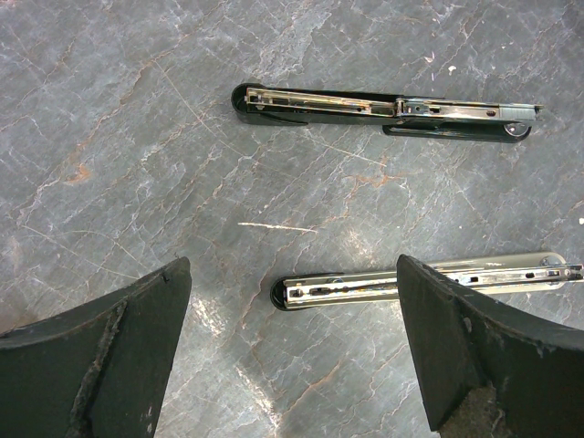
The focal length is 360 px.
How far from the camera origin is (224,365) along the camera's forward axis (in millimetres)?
295

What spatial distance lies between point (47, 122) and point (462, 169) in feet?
1.20

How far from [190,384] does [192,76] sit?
0.26 m

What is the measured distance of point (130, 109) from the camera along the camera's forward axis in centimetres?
29.8

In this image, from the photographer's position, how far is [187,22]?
311 millimetres

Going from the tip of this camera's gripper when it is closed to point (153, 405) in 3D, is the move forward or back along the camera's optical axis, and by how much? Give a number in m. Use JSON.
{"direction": "back", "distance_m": 0.038}

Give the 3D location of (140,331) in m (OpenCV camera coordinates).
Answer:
(-0.045, 0.032, 0.102)

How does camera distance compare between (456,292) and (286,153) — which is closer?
(456,292)

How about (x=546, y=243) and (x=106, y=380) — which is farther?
(x=546, y=243)

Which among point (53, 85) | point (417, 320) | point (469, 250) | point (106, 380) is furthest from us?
point (469, 250)

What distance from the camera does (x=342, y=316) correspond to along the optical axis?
1.030 ft

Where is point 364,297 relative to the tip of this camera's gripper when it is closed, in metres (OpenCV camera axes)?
(0.057, 0.044, 0.144)

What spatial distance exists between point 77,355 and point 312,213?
25.2 centimetres

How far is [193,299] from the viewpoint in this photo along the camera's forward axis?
0.29m

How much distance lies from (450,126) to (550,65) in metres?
0.15

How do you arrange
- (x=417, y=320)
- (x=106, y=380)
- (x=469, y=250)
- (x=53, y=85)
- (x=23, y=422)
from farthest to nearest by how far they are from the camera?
1. (x=469, y=250)
2. (x=53, y=85)
3. (x=417, y=320)
4. (x=106, y=380)
5. (x=23, y=422)

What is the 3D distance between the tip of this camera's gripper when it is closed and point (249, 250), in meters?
0.16

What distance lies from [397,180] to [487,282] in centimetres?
11.9

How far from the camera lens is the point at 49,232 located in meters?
0.28

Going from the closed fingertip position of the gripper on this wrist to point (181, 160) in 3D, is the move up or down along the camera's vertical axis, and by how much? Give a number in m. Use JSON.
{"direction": "up", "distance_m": 0.070}

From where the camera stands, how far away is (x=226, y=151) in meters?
0.31

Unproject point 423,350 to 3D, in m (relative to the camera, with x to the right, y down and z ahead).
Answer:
(0.042, 0.043, 0.117)

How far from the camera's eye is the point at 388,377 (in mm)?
316

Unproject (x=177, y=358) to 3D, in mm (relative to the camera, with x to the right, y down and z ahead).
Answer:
(-98, 113, 290)

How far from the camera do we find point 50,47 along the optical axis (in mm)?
292

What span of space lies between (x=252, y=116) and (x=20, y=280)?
0.733 feet

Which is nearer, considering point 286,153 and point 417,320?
point 417,320
